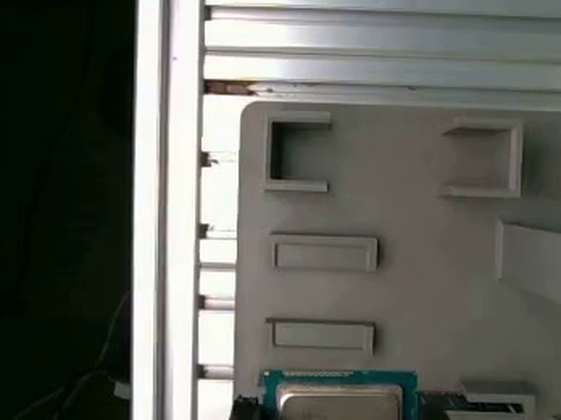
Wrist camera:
The segment joining the spot at pixel 361,203 and the grey parts tray at 444,247 has a length of 51 millimeters.
Depth comparison of the grey parts tray at 444,247 and the spot at pixel 7,184: the farther is the spot at pixel 7,184.
The depth of the spot at pixel 45,391 is 1238 millimeters.
From the viewpoint of this photo, the spot at pixel 84,396 is 1232 millimeters away.
From the spot at pixel 13,153 to the spot at pixel 45,391 it is 459 millimeters.
Checking the spot at pixel 361,203 against the spot at pixel 13,153, the one with less depth is the spot at pixel 361,203.
